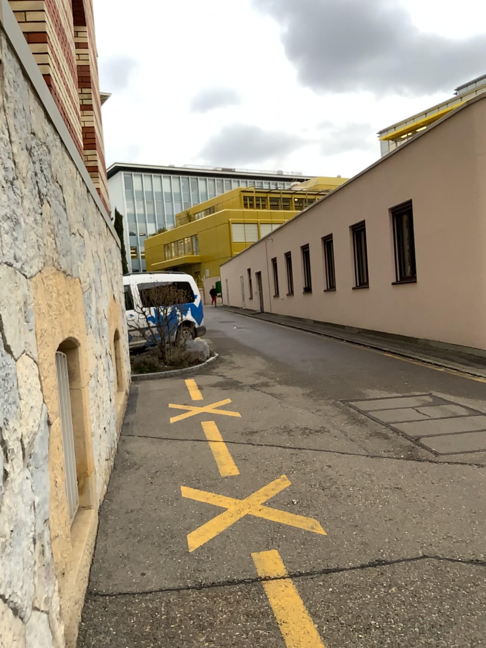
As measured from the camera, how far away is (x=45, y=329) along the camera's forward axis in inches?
89.1

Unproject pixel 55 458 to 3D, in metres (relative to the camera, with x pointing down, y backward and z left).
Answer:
(0.56, -2.15, 0.74)

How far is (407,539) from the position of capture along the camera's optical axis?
9.84 feet

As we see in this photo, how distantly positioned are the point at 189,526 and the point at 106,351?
7.16 feet

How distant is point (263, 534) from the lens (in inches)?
123

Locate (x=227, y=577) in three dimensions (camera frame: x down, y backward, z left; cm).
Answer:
(129, -268, 7)

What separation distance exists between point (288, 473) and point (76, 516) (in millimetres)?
1715

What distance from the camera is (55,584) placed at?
6.52 ft

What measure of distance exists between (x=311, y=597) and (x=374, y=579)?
344mm

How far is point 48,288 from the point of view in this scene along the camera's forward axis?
7.90 ft

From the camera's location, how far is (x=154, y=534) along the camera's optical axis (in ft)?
10.4

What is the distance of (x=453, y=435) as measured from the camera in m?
4.86

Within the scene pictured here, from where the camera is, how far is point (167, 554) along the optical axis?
2930mm

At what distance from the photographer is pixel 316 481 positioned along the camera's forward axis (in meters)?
3.94

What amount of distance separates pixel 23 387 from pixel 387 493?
274cm

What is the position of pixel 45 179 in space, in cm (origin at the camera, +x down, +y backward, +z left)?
(-62, -245, 89)
